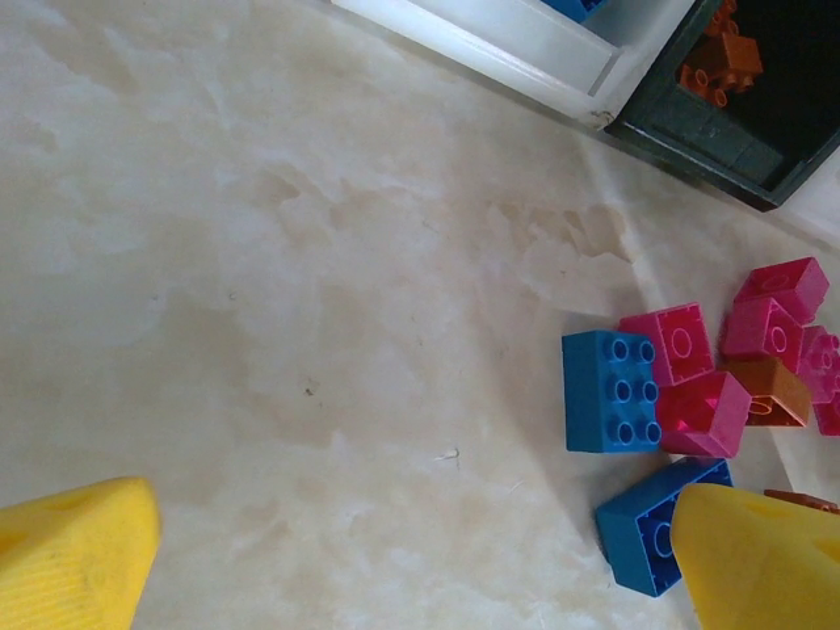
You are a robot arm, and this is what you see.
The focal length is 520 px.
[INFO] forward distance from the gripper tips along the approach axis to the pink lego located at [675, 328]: 13 centimeters
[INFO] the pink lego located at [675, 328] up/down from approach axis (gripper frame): 3 centimeters down
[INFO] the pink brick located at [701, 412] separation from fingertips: 17 centimeters
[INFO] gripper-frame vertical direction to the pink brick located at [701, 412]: down
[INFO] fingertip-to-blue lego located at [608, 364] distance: 13 centimeters
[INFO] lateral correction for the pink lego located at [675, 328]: 11 centimeters right
